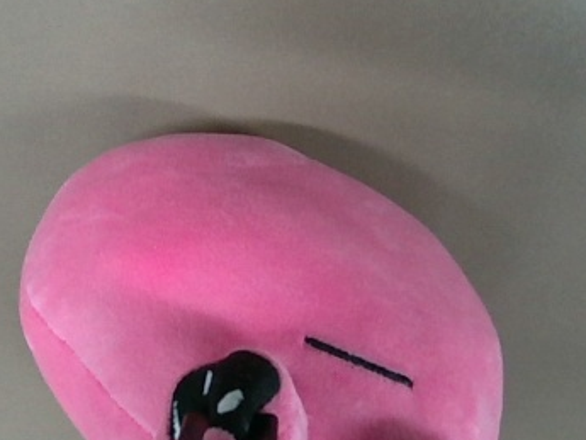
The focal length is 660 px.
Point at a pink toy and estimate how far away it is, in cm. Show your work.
Location: (187, 250)
Opposite edges: (25, 270), (500, 376)
Apparent size = √((500 − 25)² + (376 − 270)²) = 487 px
Real size ≈ 15.5 cm
Depth = focal length × real size ÷ apparent size = 660 × 15.5 ÷ 487 = 21.0 cm
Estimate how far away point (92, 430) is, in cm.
19.0
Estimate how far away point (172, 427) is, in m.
0.151
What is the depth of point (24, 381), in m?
0.337
